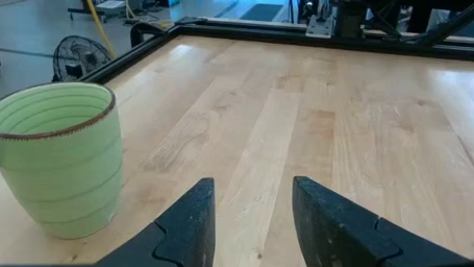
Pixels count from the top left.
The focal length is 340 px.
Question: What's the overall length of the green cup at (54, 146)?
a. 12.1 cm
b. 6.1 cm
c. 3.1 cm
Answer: a

